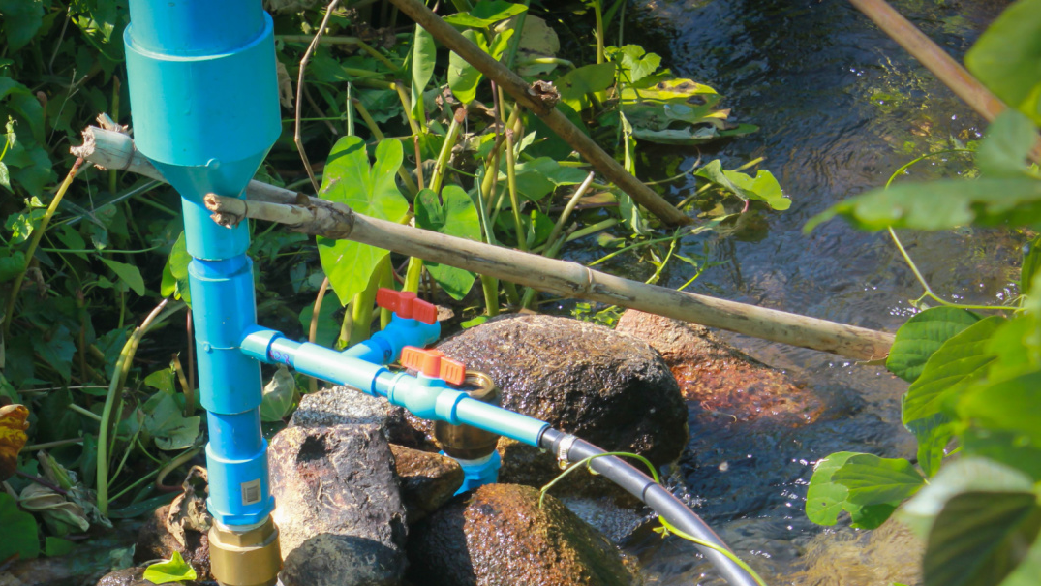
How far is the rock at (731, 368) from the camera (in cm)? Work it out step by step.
Opposite edges: (623, 314), (811, 422)
Physical size ~ 19.8 cm
Size in the image = sqrt((811 - 623)**2 + (422 - 314)**2) = 217 px
Focal length ~ 7620 px
Distance = focal length * physical size / size in the image = 7620 * 19.8 / 217 = 695.3 cm
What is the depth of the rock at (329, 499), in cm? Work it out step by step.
Opposite edges: (270, 490), (399, 490)
Physical size ~ 11.1 cm
Size in the image = 399 - 270 = 129 px
Distance = focal length * physical size / size in the image = 7620 * 11.1 / 129 = 655.7 cm
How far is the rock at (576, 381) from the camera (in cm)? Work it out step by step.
Opposite edges: (439, 343), (685, 444)
Physical size ~ 23.7 cm
Size in the image = sqrt((685 - 439)**2 + (444 - 343)**2) = 266 px
Distance = focal length * physical size / size in the image = 7620 * 23.7 / 266 = 678.9 cm
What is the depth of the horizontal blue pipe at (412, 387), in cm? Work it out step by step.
Opposite edges: (240, 345), (545, 429)
Physical size ~ 26.3 cm
Size in the image = sqrt((545 - 240)**2 + (429 - 345)**2) = 316 px
Distance = focal length * physical size / size in the image = 7620 * 26.3 / 316 = 634.2 cm
